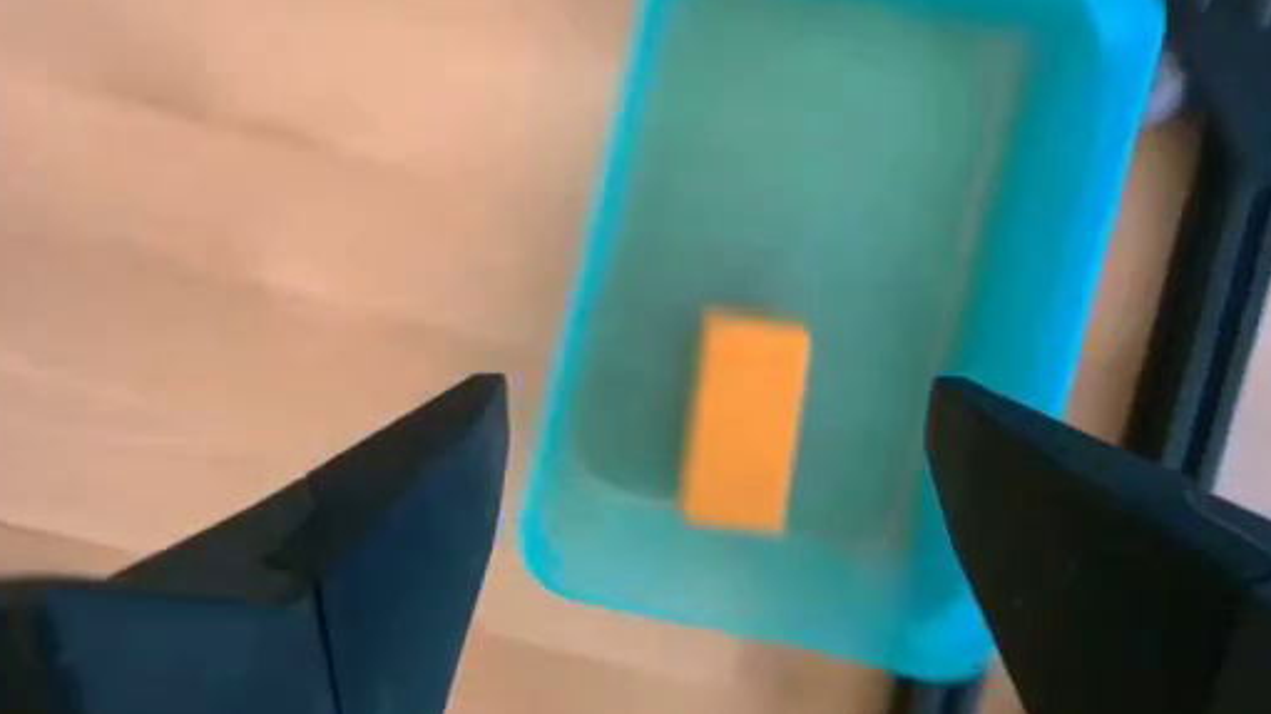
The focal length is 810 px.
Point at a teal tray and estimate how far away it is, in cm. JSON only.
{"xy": [844, 207], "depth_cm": 26.4}
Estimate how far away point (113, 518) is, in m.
0.261
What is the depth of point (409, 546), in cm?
7.1
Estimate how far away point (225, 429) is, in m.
0.261
